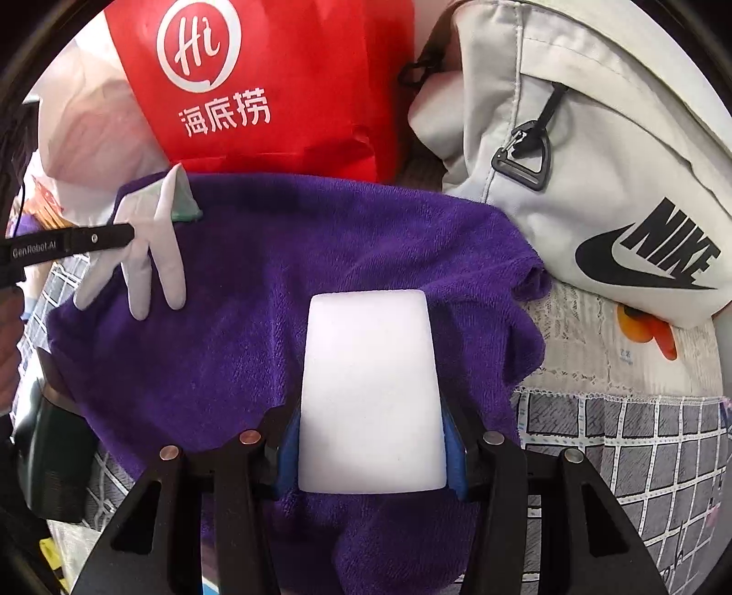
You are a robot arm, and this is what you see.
Prompt: width of the white sponge block (centimetres)?
Response: 5.0 cm.

Prompt: The purple towel at (191, 376) or the white sponge block, farther from camera?
Response: The purple towel.

